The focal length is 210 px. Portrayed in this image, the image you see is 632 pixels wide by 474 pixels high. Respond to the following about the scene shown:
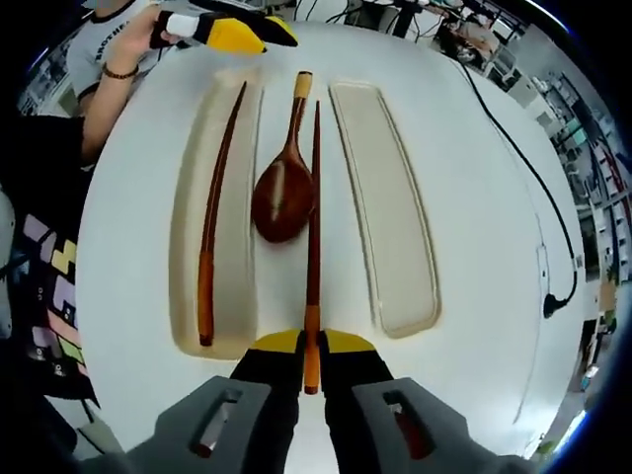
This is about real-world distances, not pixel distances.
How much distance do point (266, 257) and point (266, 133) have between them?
10.0cm

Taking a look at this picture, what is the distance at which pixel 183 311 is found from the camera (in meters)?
0.115

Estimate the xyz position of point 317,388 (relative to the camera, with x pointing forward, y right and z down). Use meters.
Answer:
(0.102, 0.002, 0.092)

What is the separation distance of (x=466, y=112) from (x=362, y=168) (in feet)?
0.751

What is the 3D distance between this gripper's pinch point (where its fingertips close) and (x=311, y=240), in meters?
0.055

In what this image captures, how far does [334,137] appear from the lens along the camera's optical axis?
0.157m

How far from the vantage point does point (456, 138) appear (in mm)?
178

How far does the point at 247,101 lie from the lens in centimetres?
16.1

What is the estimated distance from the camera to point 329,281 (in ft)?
0.427

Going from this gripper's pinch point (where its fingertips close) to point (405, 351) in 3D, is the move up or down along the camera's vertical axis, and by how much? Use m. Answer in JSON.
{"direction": "down", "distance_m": 0.026}

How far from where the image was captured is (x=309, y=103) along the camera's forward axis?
16.6 centimetres

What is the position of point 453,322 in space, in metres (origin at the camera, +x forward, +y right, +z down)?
(0.129, 0.112, 0.068)

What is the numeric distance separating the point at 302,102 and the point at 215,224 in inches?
5.15

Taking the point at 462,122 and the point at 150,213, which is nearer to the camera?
the point at 150,213

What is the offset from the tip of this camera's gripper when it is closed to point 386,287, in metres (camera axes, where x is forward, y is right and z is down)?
(0.004, 0.038, -0.021)

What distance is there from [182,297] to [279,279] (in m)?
0.070

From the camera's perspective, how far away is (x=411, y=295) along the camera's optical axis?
0.131 m

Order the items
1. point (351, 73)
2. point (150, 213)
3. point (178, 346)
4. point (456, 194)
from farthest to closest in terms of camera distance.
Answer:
1. point (351, 73)
2. point (456, 194)
3. point (150, 213)
4. point (178, 346)

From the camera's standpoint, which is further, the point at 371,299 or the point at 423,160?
the point at 423,160

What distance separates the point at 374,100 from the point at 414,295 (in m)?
0.187

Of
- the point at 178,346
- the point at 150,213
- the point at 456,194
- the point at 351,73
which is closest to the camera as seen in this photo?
the point at 178,346

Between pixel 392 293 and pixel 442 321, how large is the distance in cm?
5.3

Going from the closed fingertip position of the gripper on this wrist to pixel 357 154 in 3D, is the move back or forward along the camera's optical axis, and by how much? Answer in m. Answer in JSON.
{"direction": "forward", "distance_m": 0.027}

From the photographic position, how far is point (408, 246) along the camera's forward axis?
0.459ft

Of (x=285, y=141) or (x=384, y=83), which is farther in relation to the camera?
(x=384, y=83)

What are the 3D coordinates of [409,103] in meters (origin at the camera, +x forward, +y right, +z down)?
(0.182, 0.108, -0.151)

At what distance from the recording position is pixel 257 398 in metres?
0.049
